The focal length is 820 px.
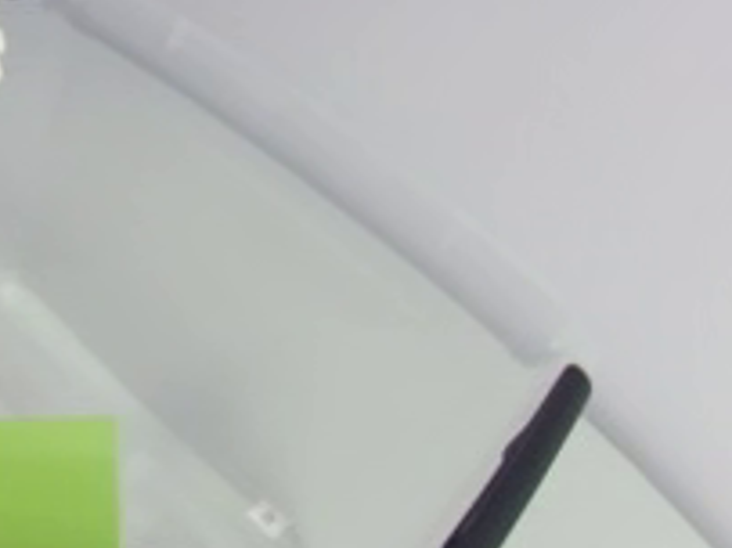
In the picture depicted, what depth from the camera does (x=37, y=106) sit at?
362 mm

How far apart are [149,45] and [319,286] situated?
128 mm

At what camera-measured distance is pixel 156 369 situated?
1.290 feet

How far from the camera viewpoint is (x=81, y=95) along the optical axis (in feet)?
1.190

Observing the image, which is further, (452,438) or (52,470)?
(452,438)

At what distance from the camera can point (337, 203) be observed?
1.077 feet

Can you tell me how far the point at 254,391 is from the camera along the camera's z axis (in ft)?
1.216

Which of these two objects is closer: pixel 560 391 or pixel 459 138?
pixel 560 391

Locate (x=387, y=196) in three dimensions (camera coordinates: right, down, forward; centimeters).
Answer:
(0.9, -2.9, 31.9)

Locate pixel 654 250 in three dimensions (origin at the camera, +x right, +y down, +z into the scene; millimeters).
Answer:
(203, -20, 543)

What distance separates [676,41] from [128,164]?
356 mm

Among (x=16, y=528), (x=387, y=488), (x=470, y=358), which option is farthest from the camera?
(x=387, y=488)

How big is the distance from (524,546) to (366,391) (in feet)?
0.607

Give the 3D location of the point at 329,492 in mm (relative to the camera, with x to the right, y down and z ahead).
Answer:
(-14, 97, 365)

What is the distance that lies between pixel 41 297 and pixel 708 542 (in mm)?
511

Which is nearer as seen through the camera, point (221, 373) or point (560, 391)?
point (560, 391)

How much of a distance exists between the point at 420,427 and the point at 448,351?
3.5cm

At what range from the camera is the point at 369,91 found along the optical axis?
604 mm

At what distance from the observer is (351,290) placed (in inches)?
13.16

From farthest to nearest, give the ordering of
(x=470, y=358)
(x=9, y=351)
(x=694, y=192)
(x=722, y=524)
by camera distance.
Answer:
(x=722, y=524) > (x=694, y=192) > (x=470, y=358) > (x=9, y=351)

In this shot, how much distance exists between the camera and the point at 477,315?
12.31 inches

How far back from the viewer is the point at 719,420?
552mm

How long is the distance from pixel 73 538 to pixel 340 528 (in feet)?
0.985
